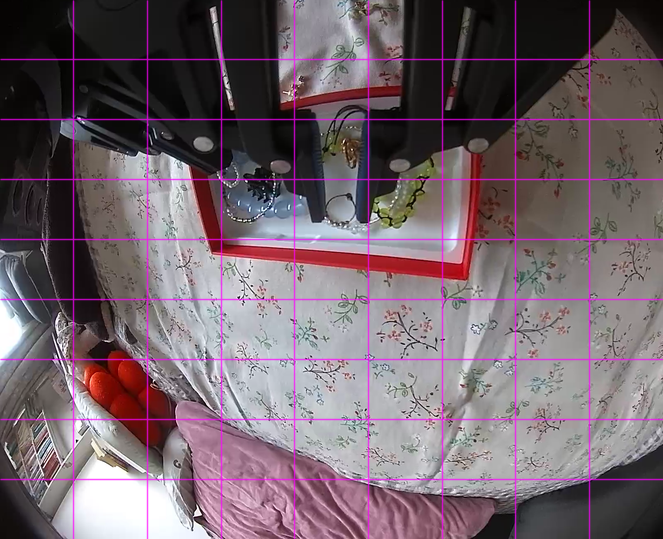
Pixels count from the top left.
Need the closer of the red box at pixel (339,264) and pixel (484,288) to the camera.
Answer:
The red box at pixel (339,264) sits closer.
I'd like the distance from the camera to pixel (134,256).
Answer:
Depth: 32.5cm.
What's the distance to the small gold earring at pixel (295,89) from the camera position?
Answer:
14.4cm from the camera.
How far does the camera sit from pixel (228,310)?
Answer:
About 28.1cm.
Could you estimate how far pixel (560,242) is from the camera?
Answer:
It's roughly 12.4cm from the lens.
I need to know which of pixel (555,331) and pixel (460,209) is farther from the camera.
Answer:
I'd go with pixel (555,331).
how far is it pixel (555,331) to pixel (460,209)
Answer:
I get 14.5cm.
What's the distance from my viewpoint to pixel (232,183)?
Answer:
Roughly 15.8cm from the viewpoint.
